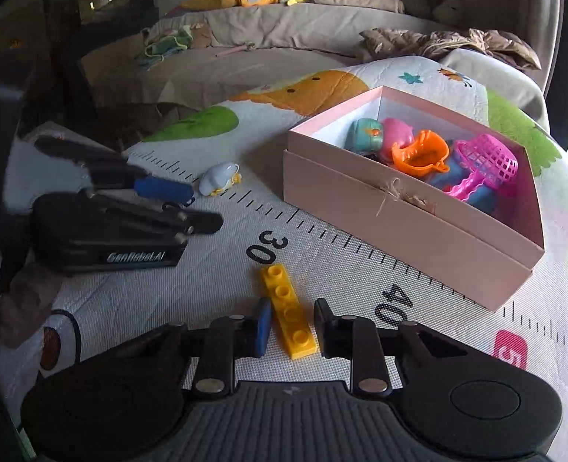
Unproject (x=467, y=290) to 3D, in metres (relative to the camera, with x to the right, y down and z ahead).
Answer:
(0.132, 0.042, 0.164)

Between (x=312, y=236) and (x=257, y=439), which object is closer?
(x=257, y=439)

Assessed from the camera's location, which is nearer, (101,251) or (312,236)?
(101,251)

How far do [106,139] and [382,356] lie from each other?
1.505m

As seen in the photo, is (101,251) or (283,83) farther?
(283,83)

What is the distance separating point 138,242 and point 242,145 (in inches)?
8.57

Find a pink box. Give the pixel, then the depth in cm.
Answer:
(399, 219), 17.5 cm

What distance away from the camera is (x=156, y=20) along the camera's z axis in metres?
1.682

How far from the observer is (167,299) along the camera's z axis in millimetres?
174

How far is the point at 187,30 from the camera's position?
133.7 centimetres

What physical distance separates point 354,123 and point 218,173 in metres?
0.148

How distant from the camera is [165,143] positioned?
0.316 meters

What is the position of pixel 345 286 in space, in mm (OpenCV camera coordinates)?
(41, 37, 180)

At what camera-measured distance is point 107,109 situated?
1.479 meters

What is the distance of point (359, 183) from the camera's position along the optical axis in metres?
0.179

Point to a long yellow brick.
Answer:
(288, 315)

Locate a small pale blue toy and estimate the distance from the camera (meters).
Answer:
(217, 179), 0.238 meters

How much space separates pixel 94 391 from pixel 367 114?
1.071ft

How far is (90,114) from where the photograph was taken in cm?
159.2

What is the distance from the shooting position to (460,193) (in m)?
0.185
